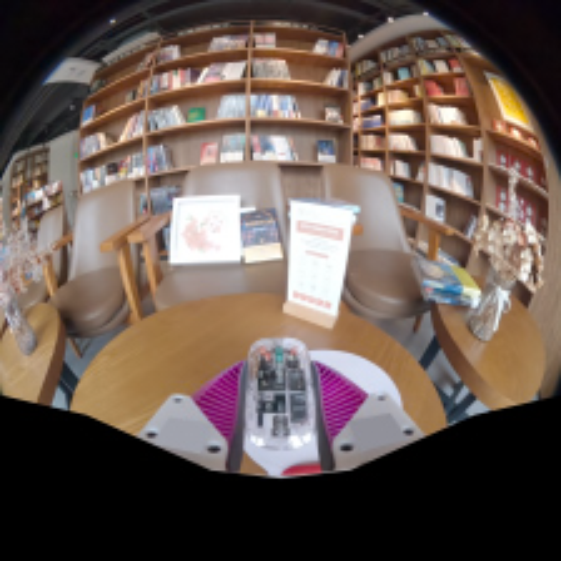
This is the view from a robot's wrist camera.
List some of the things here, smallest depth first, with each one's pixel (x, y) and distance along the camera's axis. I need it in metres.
- white round placemat: [359, 371]; 0.309 m
- round wooden side table: [176, 349]; 0.341 m
- white paper sign: [319, 234]; 0.351 m
- wooden sign holder: [294, 309]; 0.437 m
- brown leather chair: [379, 276]; 0.795 m
- white framed picture: [206, 229]; 0.857 m
- dark blue book: [259, 229]; 0.882 m
- brown leather chair: [256, 184]; 0.917 m

